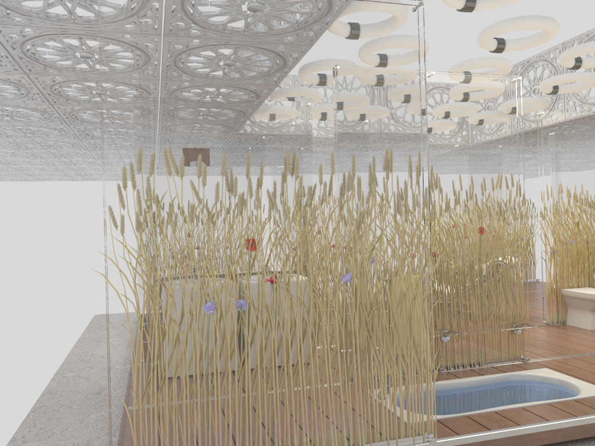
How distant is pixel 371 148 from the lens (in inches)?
115

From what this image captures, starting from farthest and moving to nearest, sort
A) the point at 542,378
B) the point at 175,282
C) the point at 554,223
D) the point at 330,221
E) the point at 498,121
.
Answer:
the point at 554,223
the point at 498,121
the point at 542,378
the point at 330,221
the point at 175,282

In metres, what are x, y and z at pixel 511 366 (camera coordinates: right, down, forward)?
(1.89, 1.27, 4.56)

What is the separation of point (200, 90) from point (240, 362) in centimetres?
144

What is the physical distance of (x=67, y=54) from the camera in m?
4.37

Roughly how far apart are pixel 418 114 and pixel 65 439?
3261 millimetres

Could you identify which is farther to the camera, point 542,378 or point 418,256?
point 542,378

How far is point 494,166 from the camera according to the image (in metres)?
4.60

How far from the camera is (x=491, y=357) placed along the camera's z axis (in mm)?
4571

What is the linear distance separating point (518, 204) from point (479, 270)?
72cm

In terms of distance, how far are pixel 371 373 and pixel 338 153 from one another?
1.25 meters

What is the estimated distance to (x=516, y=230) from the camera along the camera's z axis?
4656mm

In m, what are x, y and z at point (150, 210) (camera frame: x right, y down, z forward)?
(-0.74, -0.06, 2.60)

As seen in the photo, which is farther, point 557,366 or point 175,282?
point 557,366

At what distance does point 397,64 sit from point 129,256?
1.83 metres

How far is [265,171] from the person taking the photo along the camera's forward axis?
109 inches

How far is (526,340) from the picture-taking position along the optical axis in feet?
15.3

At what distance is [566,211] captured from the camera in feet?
20.8

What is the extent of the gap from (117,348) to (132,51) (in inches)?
58.3

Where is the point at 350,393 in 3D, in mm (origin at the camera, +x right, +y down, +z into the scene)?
(297, 952, 2875)

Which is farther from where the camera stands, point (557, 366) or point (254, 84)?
point (557, 366)

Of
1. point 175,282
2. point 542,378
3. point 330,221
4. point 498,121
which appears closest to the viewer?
point 175,282

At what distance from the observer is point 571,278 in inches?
250
